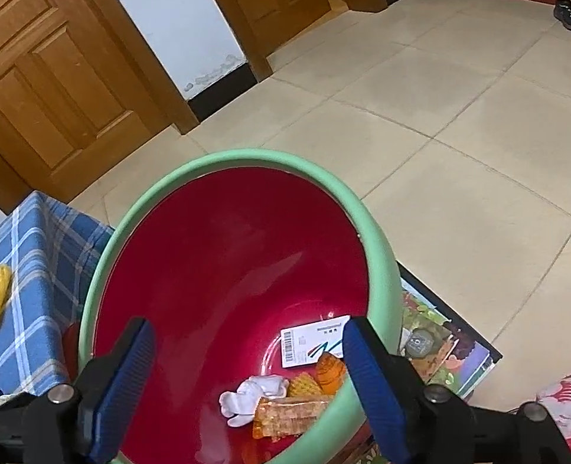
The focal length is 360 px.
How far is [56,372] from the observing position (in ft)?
0.619

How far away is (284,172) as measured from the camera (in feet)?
0.823

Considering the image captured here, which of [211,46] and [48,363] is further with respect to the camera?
[211,46]

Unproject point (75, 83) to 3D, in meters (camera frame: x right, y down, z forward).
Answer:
(-0.956, -0.698, 1.377)

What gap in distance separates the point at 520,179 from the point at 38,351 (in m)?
0.992

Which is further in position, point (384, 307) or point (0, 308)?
point (0, 308)

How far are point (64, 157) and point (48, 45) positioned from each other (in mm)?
576

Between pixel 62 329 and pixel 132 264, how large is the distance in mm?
85

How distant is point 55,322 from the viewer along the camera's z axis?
0.762 ft

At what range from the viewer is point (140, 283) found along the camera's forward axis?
12.03 inches

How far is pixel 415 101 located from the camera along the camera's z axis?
44.49 inches

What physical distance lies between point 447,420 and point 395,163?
987 millimetres

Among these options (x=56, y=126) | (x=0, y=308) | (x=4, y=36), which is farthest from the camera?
(x=56, y=126)

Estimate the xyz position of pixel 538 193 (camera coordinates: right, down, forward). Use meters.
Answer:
(0.627, -0.091, 0.733)

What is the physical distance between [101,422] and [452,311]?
0.412 m

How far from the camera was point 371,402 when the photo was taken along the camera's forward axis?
3.59 inches

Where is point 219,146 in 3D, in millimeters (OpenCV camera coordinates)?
(-260, -341, 1403)

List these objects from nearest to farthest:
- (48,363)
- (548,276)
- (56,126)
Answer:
(48,363) → (548,276) → (56,126)

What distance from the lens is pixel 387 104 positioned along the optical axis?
1175mm

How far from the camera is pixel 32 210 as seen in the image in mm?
364

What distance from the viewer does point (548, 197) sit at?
71.3 cm

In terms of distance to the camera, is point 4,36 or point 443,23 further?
point 443,23

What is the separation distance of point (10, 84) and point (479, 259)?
1877mm
